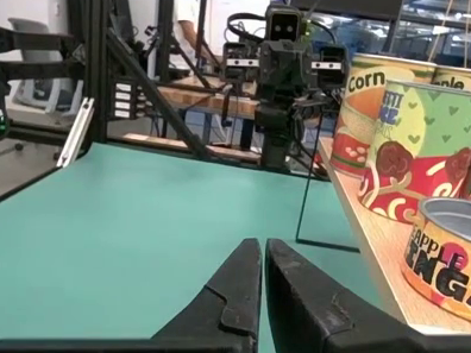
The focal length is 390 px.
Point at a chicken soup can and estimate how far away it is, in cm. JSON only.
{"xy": [432, 118], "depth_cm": 22.1}
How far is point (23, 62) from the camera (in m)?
0.83
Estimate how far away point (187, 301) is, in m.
0.40
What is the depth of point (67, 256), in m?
0.45
